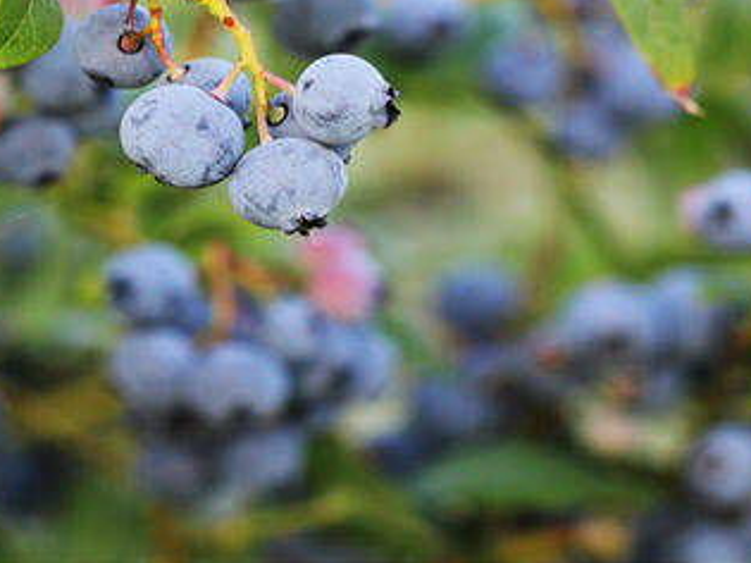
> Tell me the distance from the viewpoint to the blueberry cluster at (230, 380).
17.4 in
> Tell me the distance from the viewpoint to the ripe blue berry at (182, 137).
11.5 in
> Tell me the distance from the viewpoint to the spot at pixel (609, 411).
20.8 in
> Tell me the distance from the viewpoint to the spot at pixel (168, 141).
11.5 in
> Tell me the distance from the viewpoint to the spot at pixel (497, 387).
21.6 in
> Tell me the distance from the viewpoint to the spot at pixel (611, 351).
19.7 in
